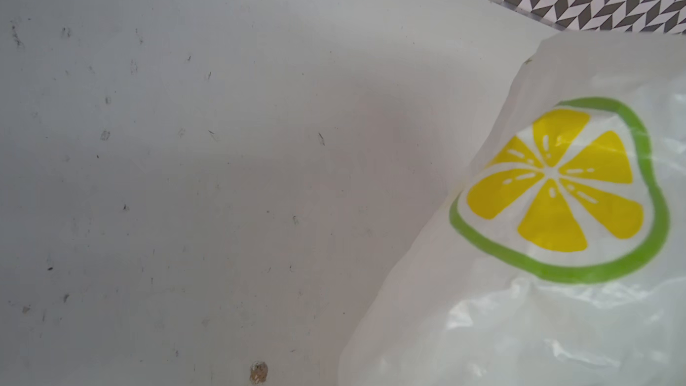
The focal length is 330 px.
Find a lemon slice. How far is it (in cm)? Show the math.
Position in the image: (563, 206)
Edge pixels: (518, 267), (645, 128)
Apparent size = √((645 - 518)² + (267 - 128)²) = 188 px
True size ≈ 5.5 cm
Distance = focal length × true size / apparent size = 330 × 5.5 / 188 = 9.7 cm
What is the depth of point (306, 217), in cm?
23.8
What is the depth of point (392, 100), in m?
0.30
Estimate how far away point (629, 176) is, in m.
0.10
